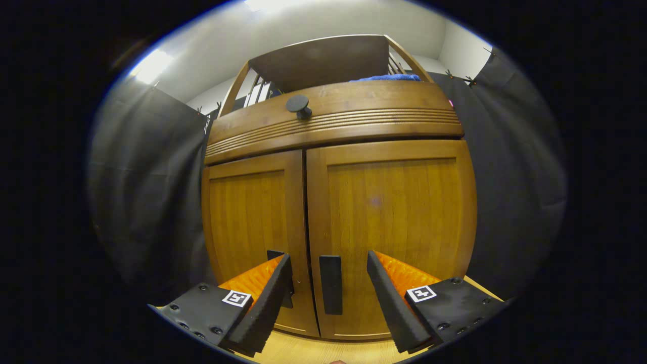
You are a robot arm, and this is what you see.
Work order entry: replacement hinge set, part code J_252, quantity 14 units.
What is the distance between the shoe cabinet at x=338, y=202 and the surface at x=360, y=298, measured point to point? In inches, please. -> 8.0 inches
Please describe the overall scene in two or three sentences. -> A brown wooden piece of furniture stands in the centre, with a round dark knob on its upper section and dark vertical handles on the two doors below. Dark curtains hang on both sides, and a pale ceiling with bright lights is visible above. Two dark gripper fingers with orange parts and black-and-white markers extend into the view from below.
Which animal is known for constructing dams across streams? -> The beaver
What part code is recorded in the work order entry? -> J_252
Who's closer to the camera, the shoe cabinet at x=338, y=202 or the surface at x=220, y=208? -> the shoe cabinet at x=338, y=202
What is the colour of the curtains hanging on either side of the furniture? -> The curtains are dark grey.
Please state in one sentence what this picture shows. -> The picture shows a wooden cabinet with two doors and a drawer, viewed through a wide-angle lens with two gripper fingers in the foreground.
